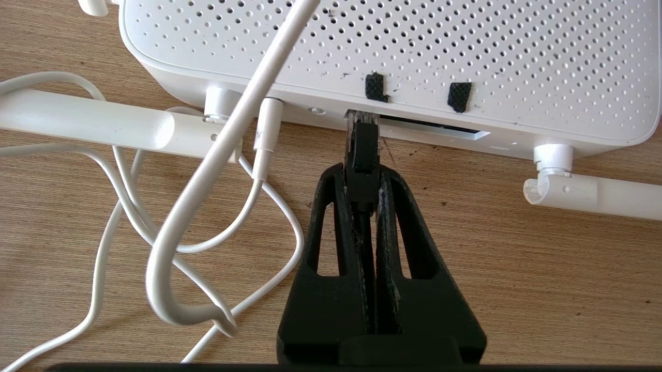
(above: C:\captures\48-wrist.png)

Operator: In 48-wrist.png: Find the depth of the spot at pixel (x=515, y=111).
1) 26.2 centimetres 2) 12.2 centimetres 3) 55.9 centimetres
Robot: 2)
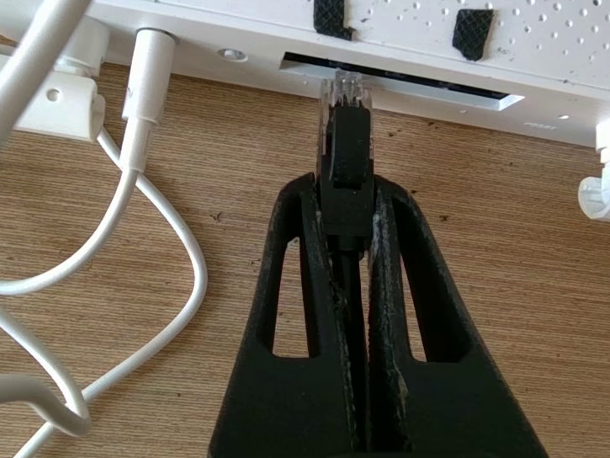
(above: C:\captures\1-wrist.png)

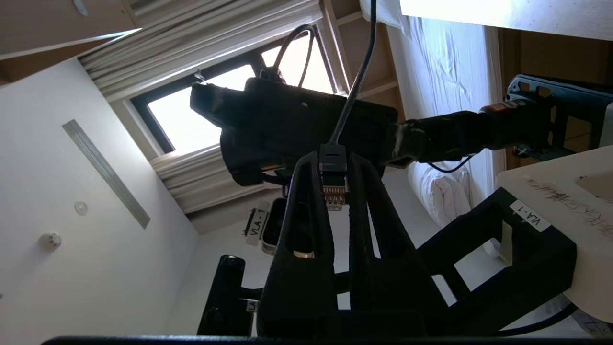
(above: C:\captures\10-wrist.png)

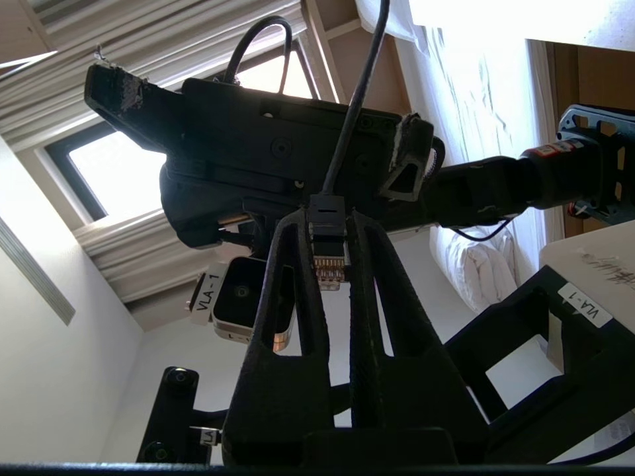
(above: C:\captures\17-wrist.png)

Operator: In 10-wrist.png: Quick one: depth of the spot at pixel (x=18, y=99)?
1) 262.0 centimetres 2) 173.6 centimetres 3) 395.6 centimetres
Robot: 2)
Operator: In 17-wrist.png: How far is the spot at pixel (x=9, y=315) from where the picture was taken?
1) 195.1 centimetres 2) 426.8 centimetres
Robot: 1)
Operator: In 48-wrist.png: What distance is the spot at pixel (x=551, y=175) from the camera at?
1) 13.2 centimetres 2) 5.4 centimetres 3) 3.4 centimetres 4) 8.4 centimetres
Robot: 1)
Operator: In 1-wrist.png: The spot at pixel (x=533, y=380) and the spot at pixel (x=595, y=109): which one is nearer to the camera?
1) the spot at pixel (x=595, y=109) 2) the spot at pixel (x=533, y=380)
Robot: 1)
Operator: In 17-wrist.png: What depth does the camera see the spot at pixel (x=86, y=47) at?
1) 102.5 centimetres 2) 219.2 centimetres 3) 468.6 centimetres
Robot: 2)
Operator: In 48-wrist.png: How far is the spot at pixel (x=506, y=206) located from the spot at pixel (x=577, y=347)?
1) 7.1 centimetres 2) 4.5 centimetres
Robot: 1)
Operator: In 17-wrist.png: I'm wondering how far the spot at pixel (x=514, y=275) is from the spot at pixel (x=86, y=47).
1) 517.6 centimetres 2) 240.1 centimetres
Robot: 2)
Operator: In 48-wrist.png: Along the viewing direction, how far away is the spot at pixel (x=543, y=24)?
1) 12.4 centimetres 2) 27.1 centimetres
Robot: 1)
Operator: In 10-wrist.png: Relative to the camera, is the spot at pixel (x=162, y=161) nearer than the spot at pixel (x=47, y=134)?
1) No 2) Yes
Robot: 1)
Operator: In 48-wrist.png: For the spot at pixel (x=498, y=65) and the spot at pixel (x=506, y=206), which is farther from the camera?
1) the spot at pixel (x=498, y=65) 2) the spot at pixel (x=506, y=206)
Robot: 2)
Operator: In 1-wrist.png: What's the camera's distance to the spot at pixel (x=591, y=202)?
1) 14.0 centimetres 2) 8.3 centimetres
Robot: 1)
